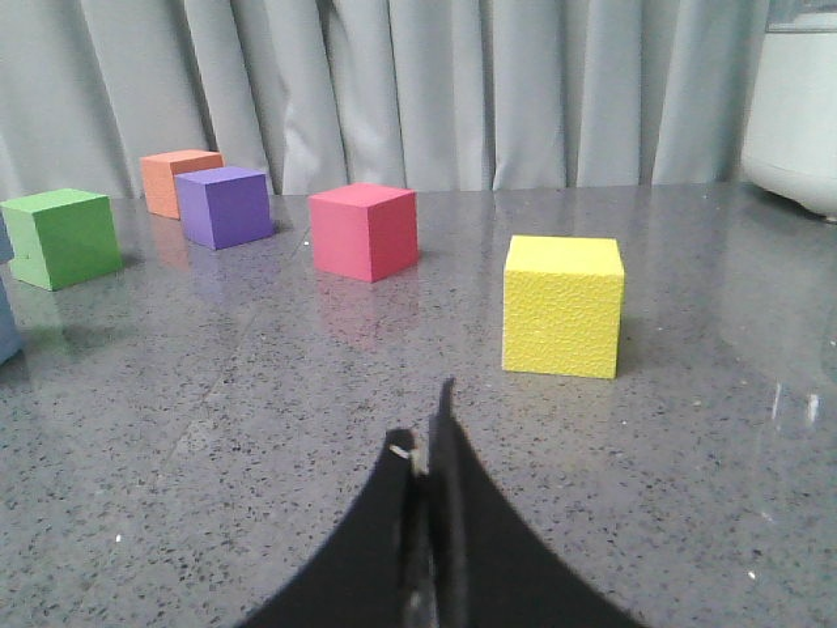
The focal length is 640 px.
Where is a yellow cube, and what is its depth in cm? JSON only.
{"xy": [564, 305], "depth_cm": 33.2}
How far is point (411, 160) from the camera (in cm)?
76.4
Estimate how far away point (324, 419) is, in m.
0.315
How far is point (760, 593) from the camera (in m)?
0.211
